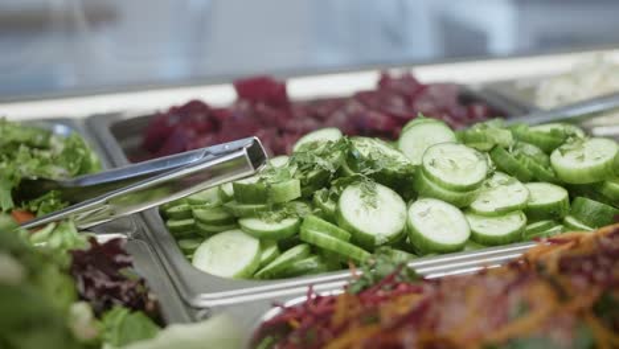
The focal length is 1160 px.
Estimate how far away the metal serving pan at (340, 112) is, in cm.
66.7
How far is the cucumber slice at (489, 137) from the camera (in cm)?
80.5
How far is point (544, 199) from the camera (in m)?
0.743
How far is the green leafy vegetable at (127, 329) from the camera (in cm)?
60.1
